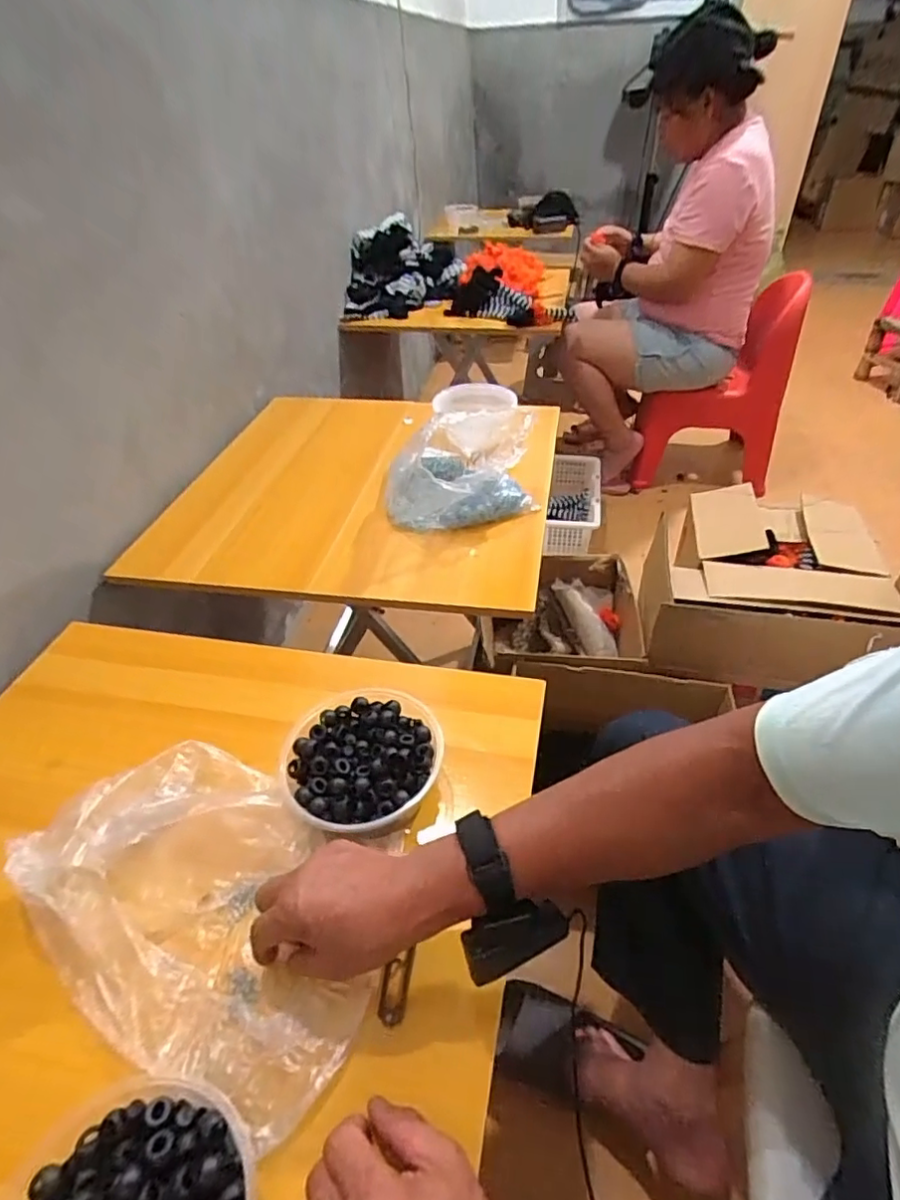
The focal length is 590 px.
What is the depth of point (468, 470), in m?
0.805
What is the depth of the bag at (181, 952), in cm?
46.2
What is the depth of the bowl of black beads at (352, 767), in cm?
54.3
